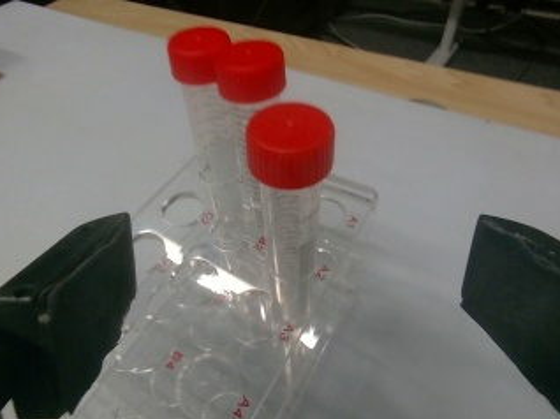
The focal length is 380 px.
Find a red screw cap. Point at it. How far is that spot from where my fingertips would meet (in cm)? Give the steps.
Where the fingertips would meet: at (290, 233), depth: about 11.2 cm
Red screw cap: at (289, 134), depth: about 8.4 cm
Ahead = object depth - fingertip depth = 8.4 - 11.2 = -2.8 cm
Right of the fingertips: about -0.2 cm
Down from the fingertips: about -2.3 cm
Straight-line distance = sqrt(ahead^2 + right^2 + down^2) = sqrt((-2.8)^2 + (-0.2)^2 + (-2.3)^2) = 3.6 cm
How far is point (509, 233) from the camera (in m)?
0.08
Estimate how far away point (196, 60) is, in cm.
11.7
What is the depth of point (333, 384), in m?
0.17
